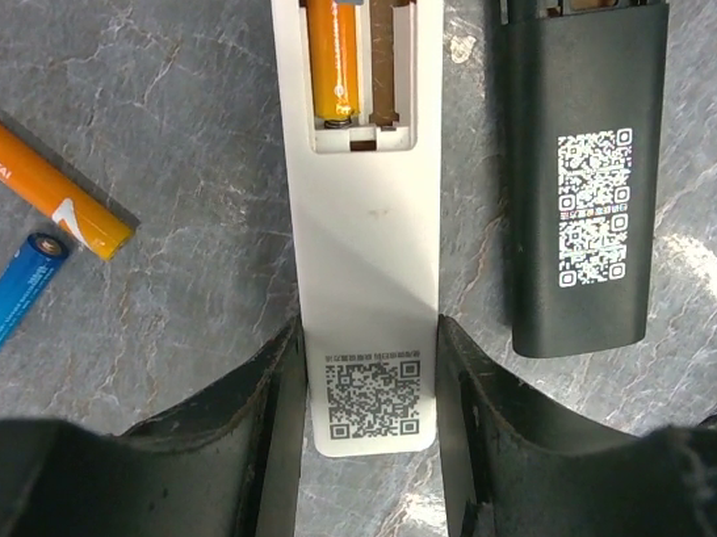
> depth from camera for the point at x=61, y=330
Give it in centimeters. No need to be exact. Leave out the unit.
15
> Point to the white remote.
x=369, y=250
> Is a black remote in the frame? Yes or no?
Yes.
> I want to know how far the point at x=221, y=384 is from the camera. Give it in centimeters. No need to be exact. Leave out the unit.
10
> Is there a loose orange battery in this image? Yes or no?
Yes.
